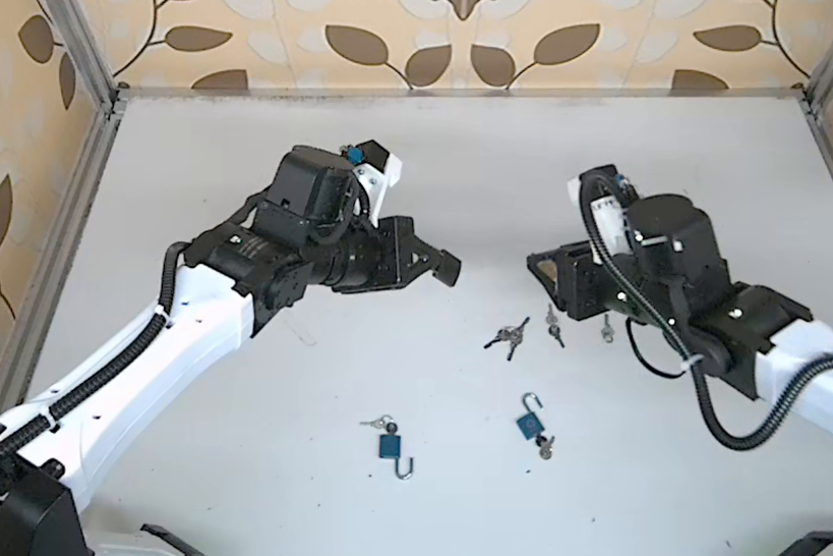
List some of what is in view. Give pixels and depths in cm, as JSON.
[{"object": "black padlock silver keys", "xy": [512, 335], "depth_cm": 95.6}]
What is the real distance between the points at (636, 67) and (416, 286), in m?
0.670
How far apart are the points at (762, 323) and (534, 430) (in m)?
0.366
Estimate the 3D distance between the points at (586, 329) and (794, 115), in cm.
55.1
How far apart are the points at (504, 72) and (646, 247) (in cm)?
64.5
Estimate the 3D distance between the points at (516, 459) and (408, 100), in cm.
59.6
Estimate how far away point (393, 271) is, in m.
0.694
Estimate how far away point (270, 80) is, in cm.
122.8
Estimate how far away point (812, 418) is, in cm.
54.8
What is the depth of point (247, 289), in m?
0.554
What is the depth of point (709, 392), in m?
0.586
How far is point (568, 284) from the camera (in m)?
0.717
